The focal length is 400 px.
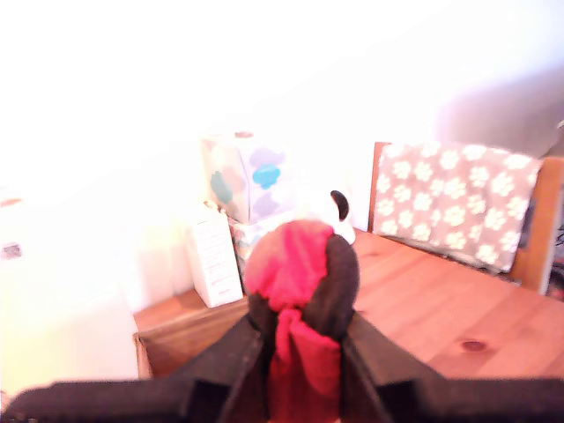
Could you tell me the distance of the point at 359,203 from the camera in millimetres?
814

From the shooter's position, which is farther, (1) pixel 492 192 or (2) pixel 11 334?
(1) pixel 492 192

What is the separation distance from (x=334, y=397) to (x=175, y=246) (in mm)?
552

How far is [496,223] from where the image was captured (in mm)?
613

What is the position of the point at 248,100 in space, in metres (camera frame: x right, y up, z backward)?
(-0.057, 0.179, -0.620)

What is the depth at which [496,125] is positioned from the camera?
1025mm

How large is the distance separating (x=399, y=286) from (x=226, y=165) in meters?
0.306

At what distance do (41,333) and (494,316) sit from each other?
0.509 meters

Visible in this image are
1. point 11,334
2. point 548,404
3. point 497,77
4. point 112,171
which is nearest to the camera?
point 548,404

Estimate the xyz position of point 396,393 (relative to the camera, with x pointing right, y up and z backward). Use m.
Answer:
(0.017, -0.028, -0.062)

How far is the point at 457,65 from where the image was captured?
2.880 ft

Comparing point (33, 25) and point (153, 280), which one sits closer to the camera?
point (33, 25)

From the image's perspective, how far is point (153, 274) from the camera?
2.003 ft

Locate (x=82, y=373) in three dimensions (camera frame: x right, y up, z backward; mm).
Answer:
(-206, -161, -406)

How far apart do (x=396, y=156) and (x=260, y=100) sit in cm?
27.4

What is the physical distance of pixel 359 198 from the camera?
810 millimetres

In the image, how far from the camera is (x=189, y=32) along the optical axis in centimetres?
54.5

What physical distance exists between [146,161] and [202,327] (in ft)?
1.050

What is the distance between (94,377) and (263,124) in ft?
1.394

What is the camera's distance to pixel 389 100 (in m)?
0.788

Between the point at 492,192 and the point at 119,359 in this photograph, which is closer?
the point at 119,359

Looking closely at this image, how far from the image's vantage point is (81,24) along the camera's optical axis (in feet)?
1.556

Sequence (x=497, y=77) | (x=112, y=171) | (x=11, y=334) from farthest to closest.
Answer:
(x=497, y=77), (x=112, y=171), (x=11, y=334)
